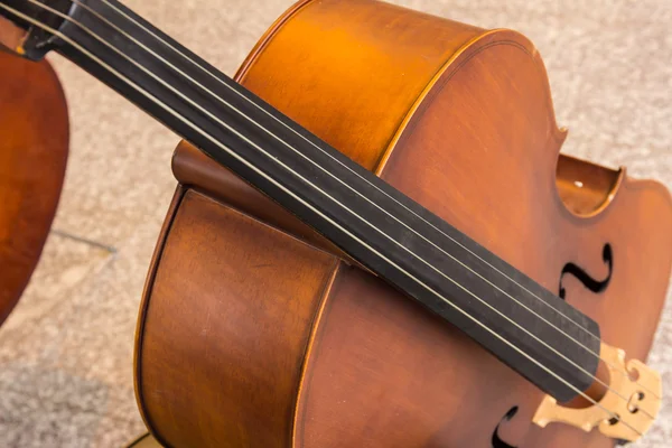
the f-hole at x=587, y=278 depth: 88 cm
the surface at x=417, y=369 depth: 74 cm
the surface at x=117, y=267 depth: 116 cm
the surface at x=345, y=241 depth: 67 cm
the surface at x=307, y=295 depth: 70 cm
